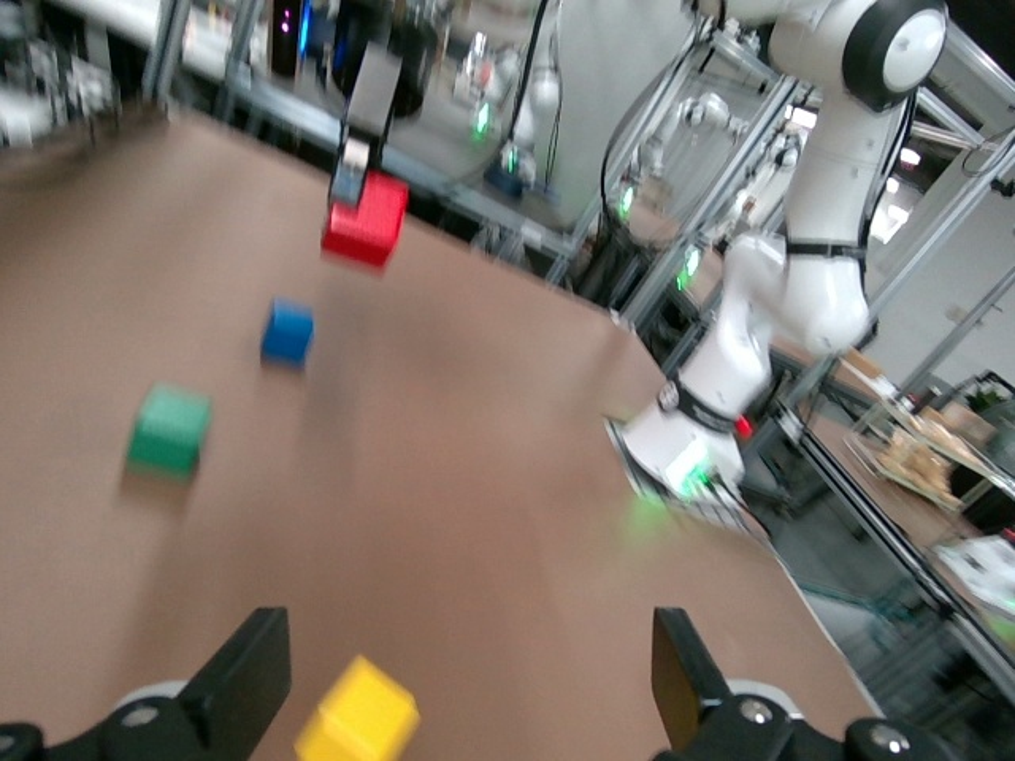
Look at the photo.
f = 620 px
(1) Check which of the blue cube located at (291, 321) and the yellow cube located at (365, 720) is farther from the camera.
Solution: The farther one is the blue cube.
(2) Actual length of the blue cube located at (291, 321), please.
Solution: I'd say 0.074 m.
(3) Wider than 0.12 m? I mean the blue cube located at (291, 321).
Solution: no
